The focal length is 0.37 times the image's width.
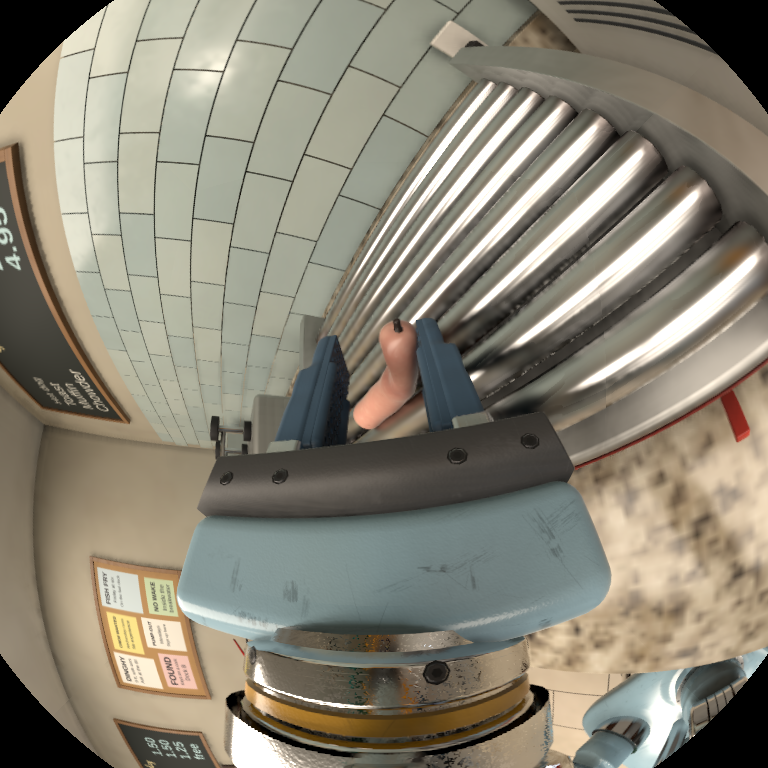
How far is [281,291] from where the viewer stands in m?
0.548

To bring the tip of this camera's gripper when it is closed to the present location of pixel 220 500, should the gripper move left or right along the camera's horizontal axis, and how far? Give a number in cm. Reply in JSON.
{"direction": "left", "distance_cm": 4.1}

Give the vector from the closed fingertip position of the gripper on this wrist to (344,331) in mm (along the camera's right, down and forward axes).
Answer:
(-43, -40, 162)

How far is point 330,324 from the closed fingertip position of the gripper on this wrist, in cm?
25.4

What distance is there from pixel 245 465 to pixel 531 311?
0.407 feet

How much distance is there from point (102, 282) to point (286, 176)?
0.478m

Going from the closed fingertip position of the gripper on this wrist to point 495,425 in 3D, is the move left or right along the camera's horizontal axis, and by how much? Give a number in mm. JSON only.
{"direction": "right", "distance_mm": 29}

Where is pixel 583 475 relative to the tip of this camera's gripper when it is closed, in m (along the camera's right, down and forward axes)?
(0.172, 0.097, 0.038)

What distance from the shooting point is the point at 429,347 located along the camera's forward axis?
4.64 inches

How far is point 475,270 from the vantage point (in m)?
0.154

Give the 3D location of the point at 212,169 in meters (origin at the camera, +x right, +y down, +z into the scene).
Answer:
(-0.258, -0.323, 0.283)

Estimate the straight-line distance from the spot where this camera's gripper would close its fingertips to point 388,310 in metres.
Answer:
0.092

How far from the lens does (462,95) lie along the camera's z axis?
0.236 metres

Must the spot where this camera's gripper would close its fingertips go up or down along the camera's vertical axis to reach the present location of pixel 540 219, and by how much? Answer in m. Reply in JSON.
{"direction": "up", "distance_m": 0.060}

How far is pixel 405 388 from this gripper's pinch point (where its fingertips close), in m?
0.026

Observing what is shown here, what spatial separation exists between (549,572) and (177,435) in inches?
62.77

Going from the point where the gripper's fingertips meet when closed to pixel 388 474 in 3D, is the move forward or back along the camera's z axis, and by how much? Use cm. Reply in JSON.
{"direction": "back", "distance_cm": 9.2}

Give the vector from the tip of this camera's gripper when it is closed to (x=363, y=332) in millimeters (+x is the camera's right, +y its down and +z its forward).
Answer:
(-18, -30, 114)

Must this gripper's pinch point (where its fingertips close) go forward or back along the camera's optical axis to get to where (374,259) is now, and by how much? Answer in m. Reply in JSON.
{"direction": "forward", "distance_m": 0.114}

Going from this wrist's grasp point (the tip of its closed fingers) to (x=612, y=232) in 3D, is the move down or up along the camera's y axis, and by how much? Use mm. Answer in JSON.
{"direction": "up", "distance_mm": 41}
